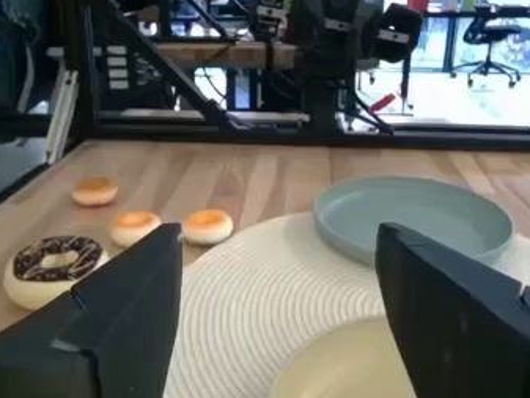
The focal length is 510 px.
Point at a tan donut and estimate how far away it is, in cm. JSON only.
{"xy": [137, 222], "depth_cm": 49.5}
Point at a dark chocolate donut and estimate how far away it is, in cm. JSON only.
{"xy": [52, 246], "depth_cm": 42.9}
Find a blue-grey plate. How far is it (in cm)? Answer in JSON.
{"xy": [426, 205], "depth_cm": 55.8}
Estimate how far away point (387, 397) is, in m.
0.30
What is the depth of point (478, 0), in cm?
425.8
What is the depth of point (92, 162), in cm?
70.5
